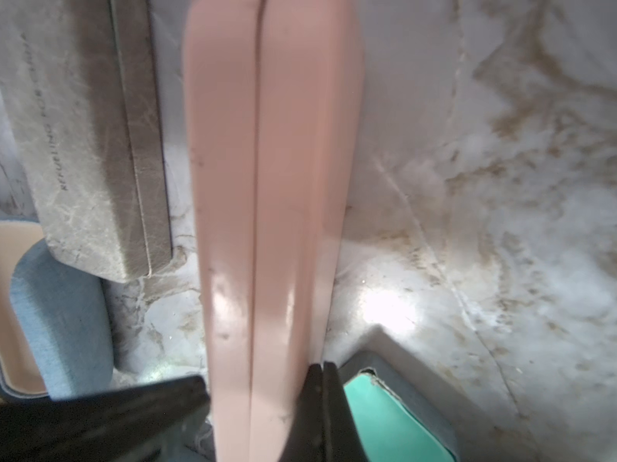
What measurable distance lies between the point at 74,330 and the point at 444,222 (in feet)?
0.793

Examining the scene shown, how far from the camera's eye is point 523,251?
0.099 meters

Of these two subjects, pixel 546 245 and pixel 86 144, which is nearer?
pixel 546 245

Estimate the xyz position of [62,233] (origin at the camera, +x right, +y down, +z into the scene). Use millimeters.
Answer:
(-144, 2, 161)

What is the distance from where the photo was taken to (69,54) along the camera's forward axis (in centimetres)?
11.9

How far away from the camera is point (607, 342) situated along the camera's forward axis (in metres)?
0.097

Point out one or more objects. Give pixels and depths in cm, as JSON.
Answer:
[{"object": "open blue fabric case", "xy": [58, 312], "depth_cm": 17.6}, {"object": "teal case", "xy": [391, 420], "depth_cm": 13.6}, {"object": "grey marbled case", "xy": [91, 160], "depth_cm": 13.3}, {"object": "marble tabletop", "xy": [520, 240], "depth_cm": 9.8}]

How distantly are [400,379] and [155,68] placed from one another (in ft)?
0.647

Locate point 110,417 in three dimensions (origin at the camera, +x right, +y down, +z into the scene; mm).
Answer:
(-46, 40, 63)

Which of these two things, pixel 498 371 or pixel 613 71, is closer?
pixel 613 71

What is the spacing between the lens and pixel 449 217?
0.347 ft

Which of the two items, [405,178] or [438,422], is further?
[438,422]

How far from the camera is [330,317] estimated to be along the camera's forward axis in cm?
14.6

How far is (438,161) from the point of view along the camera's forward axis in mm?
101

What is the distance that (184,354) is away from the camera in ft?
0.707

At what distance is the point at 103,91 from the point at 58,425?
12.4cm

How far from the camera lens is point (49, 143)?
0.140 metres

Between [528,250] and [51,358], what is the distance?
0.276 meters
